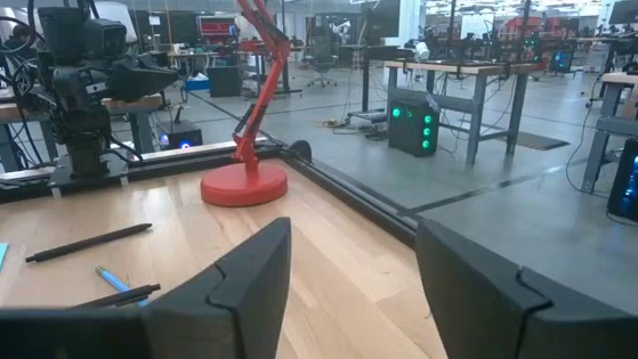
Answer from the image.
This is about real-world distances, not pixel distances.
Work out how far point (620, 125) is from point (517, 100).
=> 0.92 metres
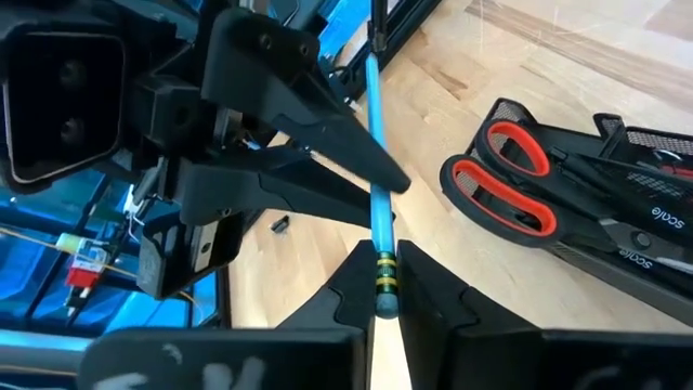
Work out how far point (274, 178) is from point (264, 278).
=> 0.49 metres
